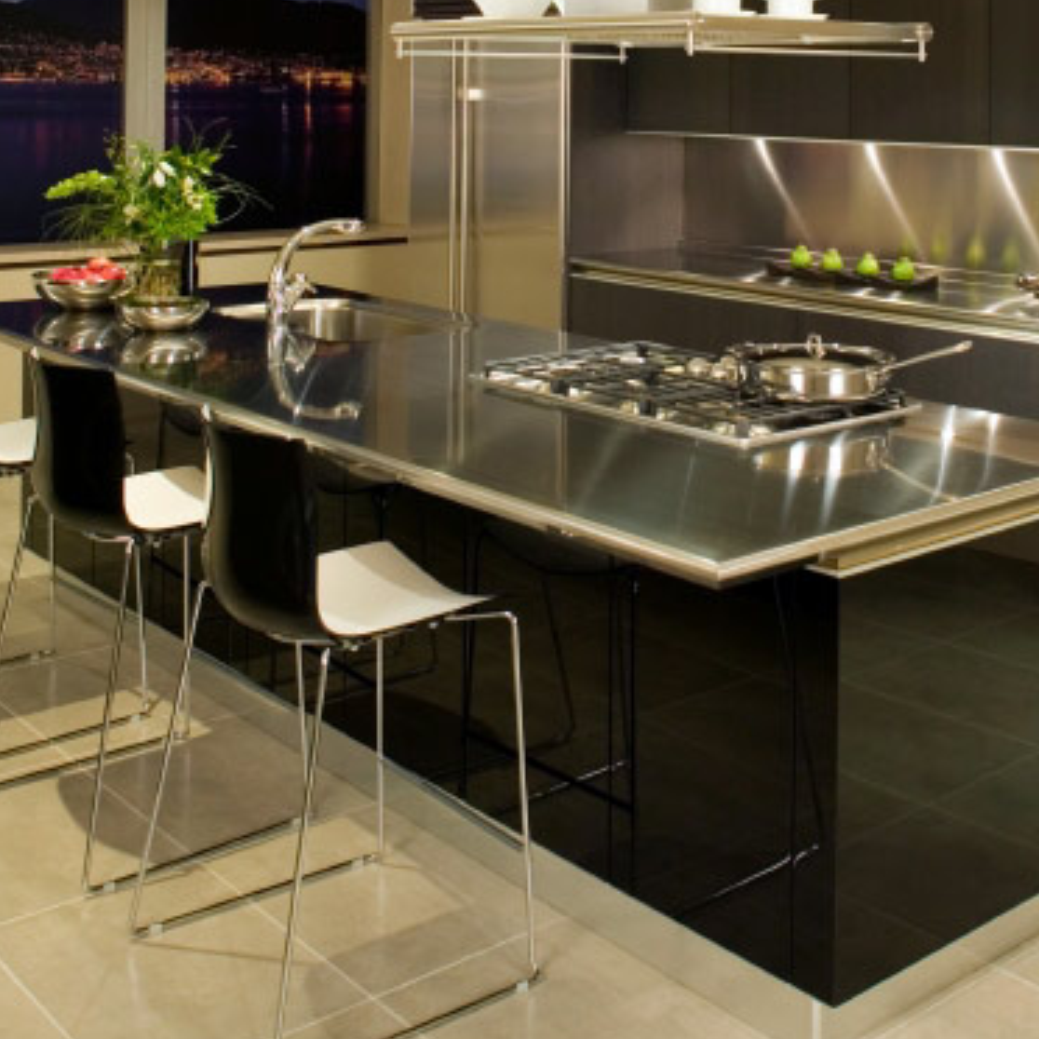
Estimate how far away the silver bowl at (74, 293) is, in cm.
503.1
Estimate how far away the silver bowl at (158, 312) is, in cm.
466.4
